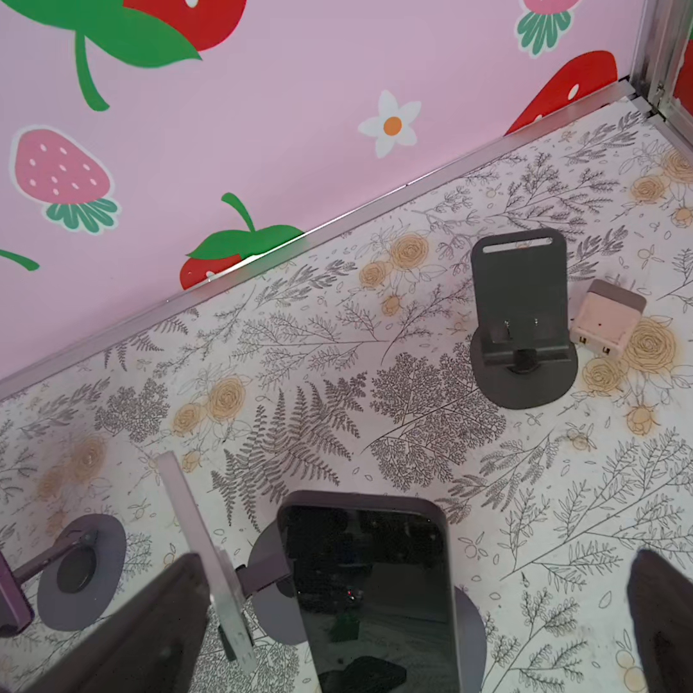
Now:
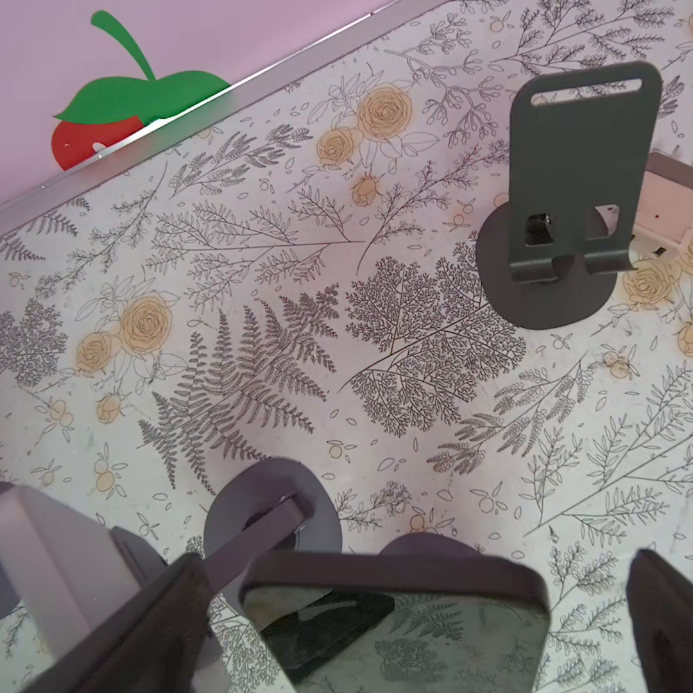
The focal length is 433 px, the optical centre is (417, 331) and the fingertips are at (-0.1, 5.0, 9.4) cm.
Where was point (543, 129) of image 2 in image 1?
[492, 268]
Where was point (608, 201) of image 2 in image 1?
[542, 314]
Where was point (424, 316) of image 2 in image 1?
[429, 397]
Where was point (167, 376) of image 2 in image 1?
[236, 437]
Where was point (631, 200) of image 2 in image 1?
[561, 313]
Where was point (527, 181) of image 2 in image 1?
[486, 300]
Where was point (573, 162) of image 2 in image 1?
[515, 287]
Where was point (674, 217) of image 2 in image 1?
[612, 325]
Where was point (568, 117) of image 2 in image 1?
[507, 260]
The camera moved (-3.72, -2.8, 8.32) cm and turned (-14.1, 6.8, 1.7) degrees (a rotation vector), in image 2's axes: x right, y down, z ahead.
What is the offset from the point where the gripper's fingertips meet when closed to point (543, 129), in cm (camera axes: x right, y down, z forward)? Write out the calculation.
Same point in image 1: (492, 268)
Lens distortion: small
With the camera's turn undone = (492, 268) rotated by (14.1, -6.8, -1.7) degrees = (439, 153)
Disparity in x = 439 - 543 = -104 px
Pixels from centre = 439 - 417 = 22 px
Depth = (focal length × move right - pixels from centre × move ahead) / disparity = (433 × (-3.72) - 22 × 8.32) / (-104) = (-1610.76 - 183.04) / (-104) = -1793.8 / (-104) = 17.2 cm
Right of the camera ≈ 5.0 cm
Down from the camera ≈ -7.5 cm
From the fingertips = (right, down, depth) - fingertips = (5.0, -7.5, 17.2) - (-0.1, 5.0, 9.4) = (5.1, -12.5, 7.8) cm
Between the fingers? no
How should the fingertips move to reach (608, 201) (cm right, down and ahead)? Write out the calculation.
Same point in image 1: (542, 314)
Lens distortion: small
With the camera's turn undone = (542, 314) rotated by (14.1, -6.8, -1.7) degrees = (490, 203)
Disparity in x = 490 - 608 = -118 px
Pixels from centre = 490 - 417 = 73 px
Depth = (focal length × move right - pixels from centre × move ahead) / disparity = (433 × (-3.72) - 73 × 8.32) / (-118) = (-1610.76 - 607.36) / (-118) = -2218.12 / (-118) = 18.8 cm
Right of the camera ≈ 8.3 cm
Down from the camera ≈ -5.3 cm
From the fingertips = (right, down, depth) - fingertips = (8.3, -5.3, 18.8) - (-0.1, 5.0, 9.4) = (8.4, -10.3, 9.4) cm
Between the fingers? no
